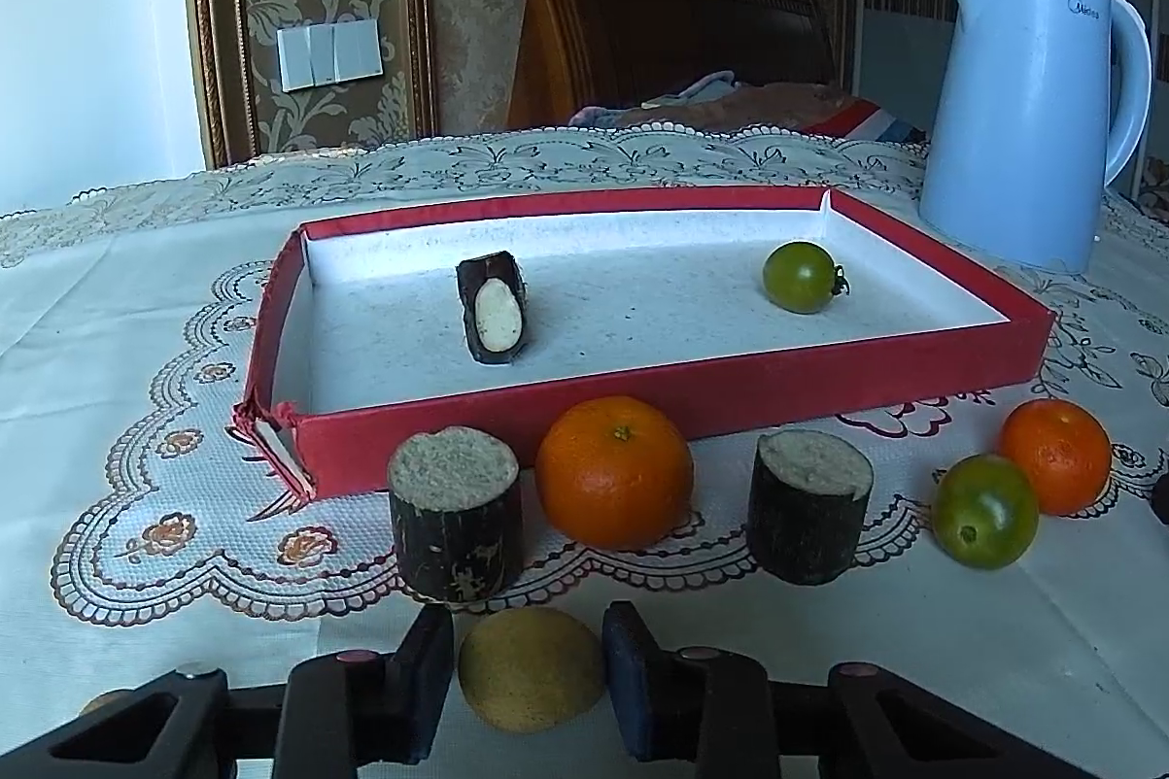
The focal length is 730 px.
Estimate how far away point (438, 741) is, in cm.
14.6
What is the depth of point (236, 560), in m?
0.19
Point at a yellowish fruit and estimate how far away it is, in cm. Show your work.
Location: (532, 666)
Endpoints: (526, 608), (535, 731)
Span in the image = sqrt((535 - 526)^2 + (731 - 608)^2) = 123 px
Actual span ≈ 2.5 cm
Depth = focal length * actual span / span in the image = 730 * 2.5 / 123 = 14.8 cm
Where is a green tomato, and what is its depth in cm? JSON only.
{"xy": [802, 276], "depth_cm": 30.1}
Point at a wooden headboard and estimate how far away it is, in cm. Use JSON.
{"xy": [629, 17], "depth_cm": 129.6}
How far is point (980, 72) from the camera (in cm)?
38.8
